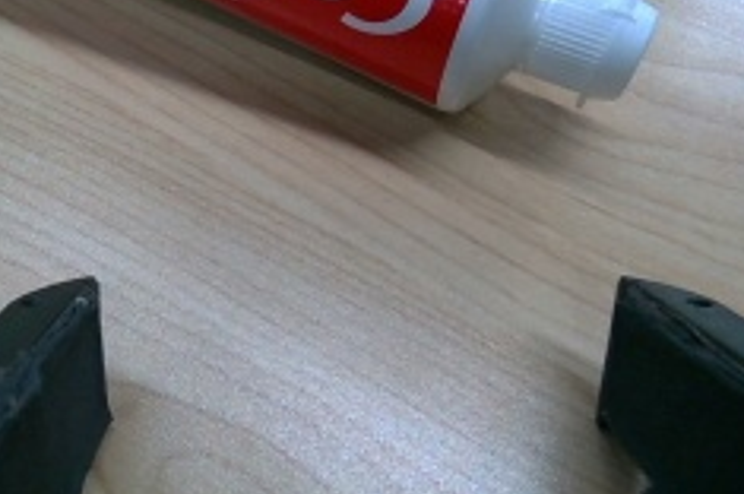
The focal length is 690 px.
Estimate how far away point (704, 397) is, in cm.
7.1
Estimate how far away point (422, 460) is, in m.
0.102
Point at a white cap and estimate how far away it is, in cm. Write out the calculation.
Position in the image: (593, 23)
Edges: (536, 16), (638, 59)
Size in the image = sqrt((638 - 536)**2 + (59 - 16)**2) = 111 px
Real size ~ 1.8 cm
Distance = focal length * real size / size in the image = 690 * 1.8 / 111 = 11.2 cm
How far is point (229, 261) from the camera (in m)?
0.119
